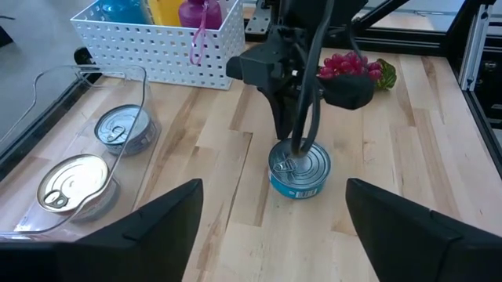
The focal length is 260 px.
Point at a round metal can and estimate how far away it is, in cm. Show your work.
Location: (296, 173)
Edge pixels: (269, 165), (327, 174)
Apparent size = √((327 − 269)² + (174 − 165)²) = 59 px
True size ≈ 7.8 cm
Depth = focal length × true size ÷ apparent size = 260 × 7.8 ÷ 59 = 34.4 cm
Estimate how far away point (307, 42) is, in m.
0.279
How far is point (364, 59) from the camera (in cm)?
47.0
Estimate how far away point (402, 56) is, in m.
0.544
